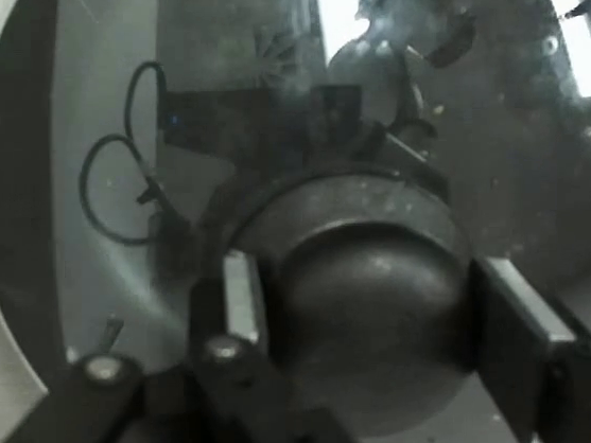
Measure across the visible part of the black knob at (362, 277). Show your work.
Real span ≈ 5.6 cm
Endpoints: (329, 176), (412, 425)
Apparent span = √((412 − 329)² + (425 − 176)²) = 262 px
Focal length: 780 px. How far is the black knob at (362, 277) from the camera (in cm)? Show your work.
Depth = focal length × real span ÷ apparent span = 780 × 5.6 ÷ 262 = 16.7 cm
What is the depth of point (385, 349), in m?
0.156
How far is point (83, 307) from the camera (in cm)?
21.5
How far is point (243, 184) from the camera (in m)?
0.206
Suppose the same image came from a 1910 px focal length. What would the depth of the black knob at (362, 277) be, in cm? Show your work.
Depth = focal length × real span ÷ apparent span = 1910 × 5.6 ÷ 262 = 40.8 cm
